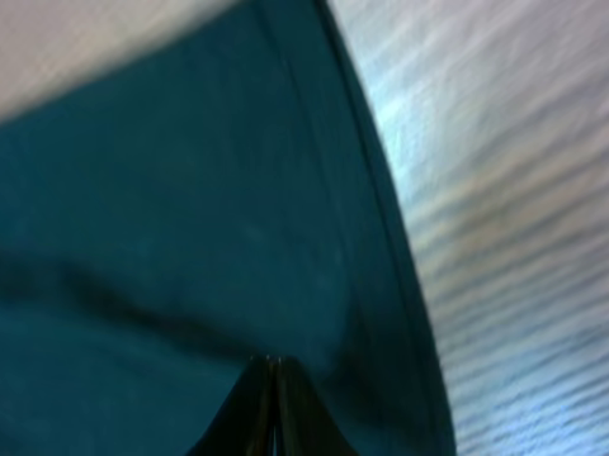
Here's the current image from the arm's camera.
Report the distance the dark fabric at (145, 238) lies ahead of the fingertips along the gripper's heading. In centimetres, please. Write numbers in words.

Ten centimetres

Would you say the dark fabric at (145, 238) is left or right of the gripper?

Left

